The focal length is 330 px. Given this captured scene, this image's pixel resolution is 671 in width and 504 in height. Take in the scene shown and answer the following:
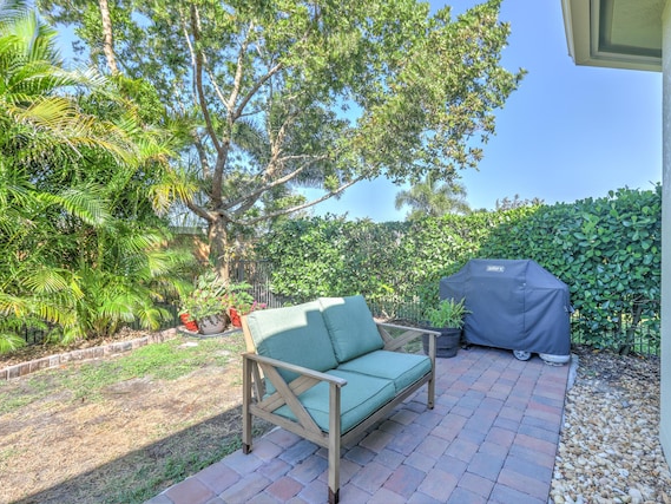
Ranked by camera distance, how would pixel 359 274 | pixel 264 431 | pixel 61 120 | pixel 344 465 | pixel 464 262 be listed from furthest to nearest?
pixel 359 274, pixel 464 262, pixel 61 120, pixel 264 431, pixel 344 465

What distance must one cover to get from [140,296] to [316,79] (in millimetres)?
4683

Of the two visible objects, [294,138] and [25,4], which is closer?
[25,4]

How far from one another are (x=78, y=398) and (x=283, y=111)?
6.74 metres

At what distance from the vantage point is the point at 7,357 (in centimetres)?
435

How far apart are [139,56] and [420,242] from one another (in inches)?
271

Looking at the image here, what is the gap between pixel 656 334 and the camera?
393cm

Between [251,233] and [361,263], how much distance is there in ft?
14.4

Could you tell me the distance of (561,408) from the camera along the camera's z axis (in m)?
2.94

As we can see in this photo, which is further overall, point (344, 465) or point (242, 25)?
point (242, 25)

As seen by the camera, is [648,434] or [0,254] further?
[0,254]

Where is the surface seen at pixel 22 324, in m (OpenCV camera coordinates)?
(-3.80, 0.87, 4.18)

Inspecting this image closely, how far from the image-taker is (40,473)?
2295 millimetres

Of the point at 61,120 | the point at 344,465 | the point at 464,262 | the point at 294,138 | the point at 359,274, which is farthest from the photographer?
the point at 294,138

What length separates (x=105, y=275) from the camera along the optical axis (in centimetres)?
473

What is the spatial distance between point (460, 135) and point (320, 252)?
3930mm

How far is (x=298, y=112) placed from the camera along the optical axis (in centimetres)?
753

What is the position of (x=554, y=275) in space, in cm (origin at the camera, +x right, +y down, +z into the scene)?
(310, 33, 452)

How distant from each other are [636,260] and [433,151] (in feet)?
13.4

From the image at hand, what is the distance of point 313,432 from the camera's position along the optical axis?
2.03 m

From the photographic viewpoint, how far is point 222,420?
2928mm

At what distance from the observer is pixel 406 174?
700cm

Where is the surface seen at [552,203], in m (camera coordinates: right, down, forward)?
(3.17, -0.71, 4.68)
